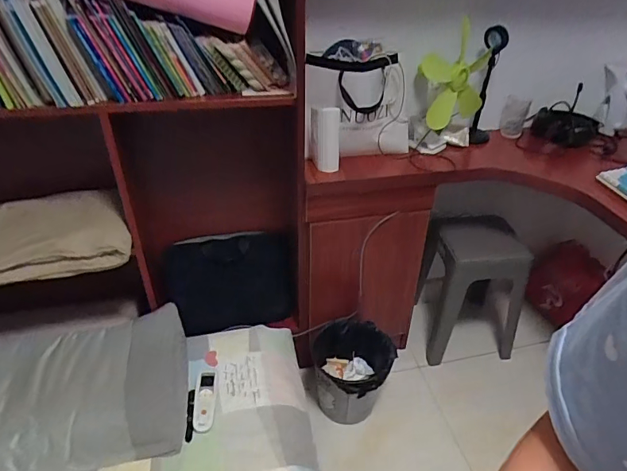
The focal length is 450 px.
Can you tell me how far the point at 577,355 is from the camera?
0.302 metres

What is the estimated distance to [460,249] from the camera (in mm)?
1723

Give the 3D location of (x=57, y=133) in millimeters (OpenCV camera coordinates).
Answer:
(-604, -242, 1103)

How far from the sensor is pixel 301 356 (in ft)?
5.081

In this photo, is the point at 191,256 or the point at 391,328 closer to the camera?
the point at 191,256

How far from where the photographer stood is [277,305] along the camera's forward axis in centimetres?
152.0

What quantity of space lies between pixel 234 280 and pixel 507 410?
105.0cm

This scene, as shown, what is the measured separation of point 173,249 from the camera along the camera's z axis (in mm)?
1409

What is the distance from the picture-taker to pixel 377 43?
1304 millimetres

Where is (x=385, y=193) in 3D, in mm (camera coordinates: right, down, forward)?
(208, -119, 1274)

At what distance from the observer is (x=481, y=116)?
1462 millimetres

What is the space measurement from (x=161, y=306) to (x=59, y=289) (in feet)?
1.052

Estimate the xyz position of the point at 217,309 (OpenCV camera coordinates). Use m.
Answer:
(-0.306, 0.238, 1.461)

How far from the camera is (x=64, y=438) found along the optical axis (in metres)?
1.096

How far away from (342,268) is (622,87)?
1.142 m

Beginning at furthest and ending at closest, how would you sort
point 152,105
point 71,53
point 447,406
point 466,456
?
point 447,406 > point 466,456 > point 152,105 > point 71,53

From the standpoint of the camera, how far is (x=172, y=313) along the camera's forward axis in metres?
1.386

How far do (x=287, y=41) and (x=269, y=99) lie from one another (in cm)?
13.8

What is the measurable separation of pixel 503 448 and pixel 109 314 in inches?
53.64

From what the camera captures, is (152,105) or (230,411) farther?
(230,411)

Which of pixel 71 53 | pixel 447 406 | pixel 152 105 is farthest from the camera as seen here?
pixel 447 406

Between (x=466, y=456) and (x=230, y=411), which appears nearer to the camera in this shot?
(x=230, y=411)

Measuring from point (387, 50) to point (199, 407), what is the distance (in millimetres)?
1151
